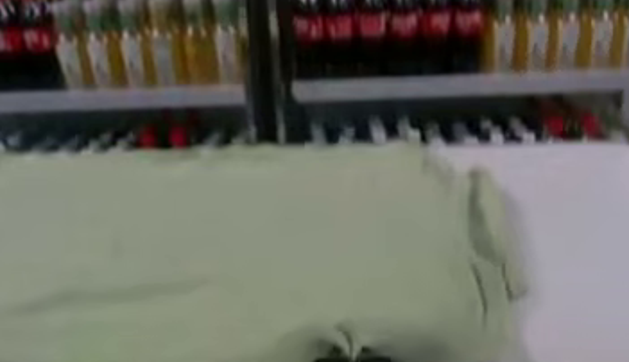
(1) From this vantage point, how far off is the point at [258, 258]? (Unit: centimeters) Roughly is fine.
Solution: Seen from the camera, the point at [258, 258] lies at a depth of 45 cm.
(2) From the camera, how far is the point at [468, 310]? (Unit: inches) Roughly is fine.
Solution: From the viewpoint of this photo, the point at [468, 310] is 14 in away.
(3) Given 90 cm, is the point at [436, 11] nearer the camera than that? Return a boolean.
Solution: false
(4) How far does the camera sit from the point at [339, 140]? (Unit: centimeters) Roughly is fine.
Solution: The estimated depth of the point at [339, 140] from the camera is 150 cm.
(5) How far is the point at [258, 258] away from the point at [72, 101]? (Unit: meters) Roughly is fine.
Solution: In the real scene, the point at [258, 258] and the point at [72, 101] are separated by 1.13 m, point to point.
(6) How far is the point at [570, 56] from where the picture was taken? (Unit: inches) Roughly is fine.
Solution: The depth of the point at [570, 56] is 53 in.
